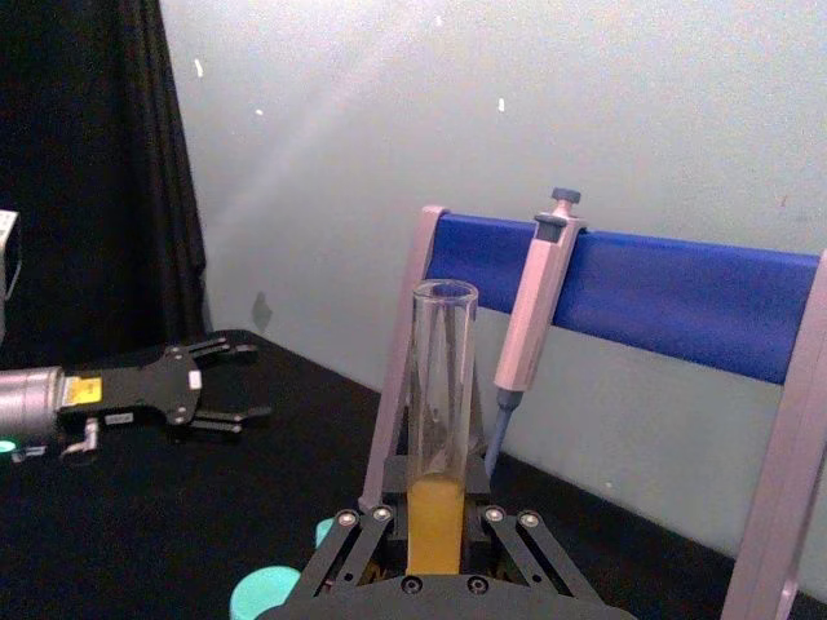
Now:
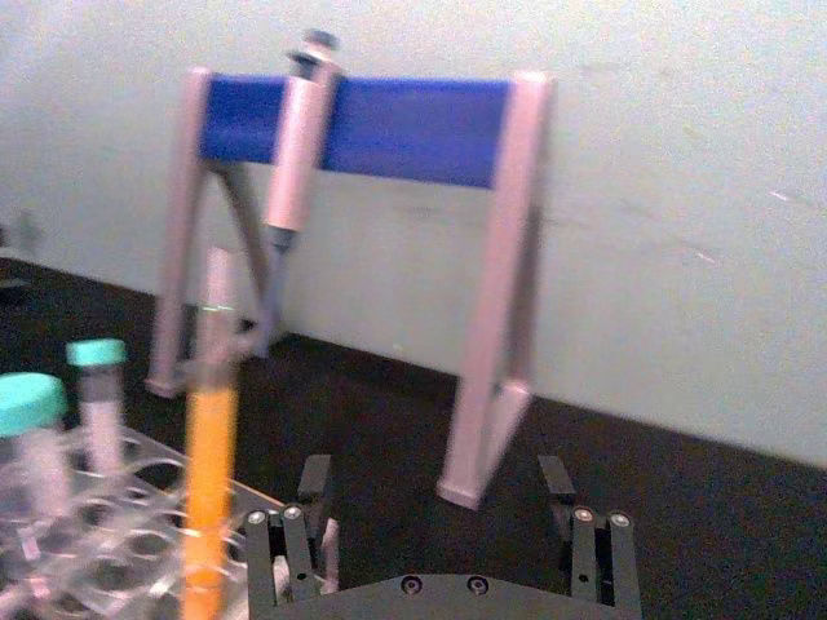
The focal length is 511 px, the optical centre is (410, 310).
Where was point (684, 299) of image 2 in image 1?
out of view
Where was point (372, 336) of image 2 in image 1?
[582, 471]
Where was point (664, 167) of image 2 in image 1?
out of view
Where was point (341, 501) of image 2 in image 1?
out of view
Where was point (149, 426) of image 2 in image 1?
hidden
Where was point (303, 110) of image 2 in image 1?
[544, 273]
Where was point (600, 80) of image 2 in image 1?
out of view
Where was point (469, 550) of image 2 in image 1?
out of view
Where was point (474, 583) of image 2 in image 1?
on the gripper
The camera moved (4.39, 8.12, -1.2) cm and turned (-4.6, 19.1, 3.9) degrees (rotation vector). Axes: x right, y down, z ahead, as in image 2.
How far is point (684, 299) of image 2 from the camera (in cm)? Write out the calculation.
Same point in image 1: out of view, so can't triangulate
Depth by eye ≈ 40.6 cm
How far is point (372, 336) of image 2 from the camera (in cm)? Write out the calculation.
Same point in image 1: (582, 471)
Lens distortion: small
With the camera's turn undone = (582, 471) rotated by (4.6, -19.1, -3.9) degrees = (412, 414)
Disparity in y = 414 - 336 = 78 px
Pixels from centre = 414 - 310 = 104 px
Depth = (focal length × move down - pixels from centre × move ahead) / disparity = (511 × 8.12 - 104 × (-1.2)) / 78 = (4149.32 - (-124.8)) / 78 = 4274.12 / 78 = 54.8 cm
